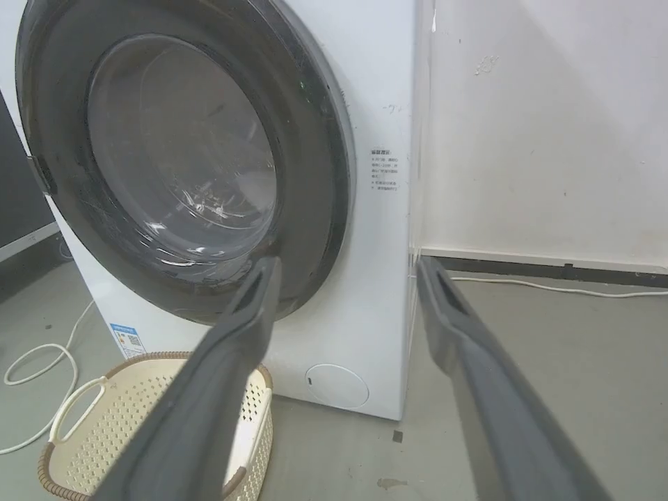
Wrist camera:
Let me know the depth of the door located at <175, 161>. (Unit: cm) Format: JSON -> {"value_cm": 51.9}
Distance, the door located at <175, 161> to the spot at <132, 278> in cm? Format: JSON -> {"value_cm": 20.0}
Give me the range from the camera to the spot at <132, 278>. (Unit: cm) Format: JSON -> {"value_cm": 54.5}
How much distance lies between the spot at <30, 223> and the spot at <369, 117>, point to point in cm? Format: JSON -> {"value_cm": 127.4}
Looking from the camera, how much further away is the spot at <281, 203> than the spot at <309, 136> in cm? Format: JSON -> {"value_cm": 5.6}
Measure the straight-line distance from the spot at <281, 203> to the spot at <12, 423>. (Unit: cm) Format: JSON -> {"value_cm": 77.8}
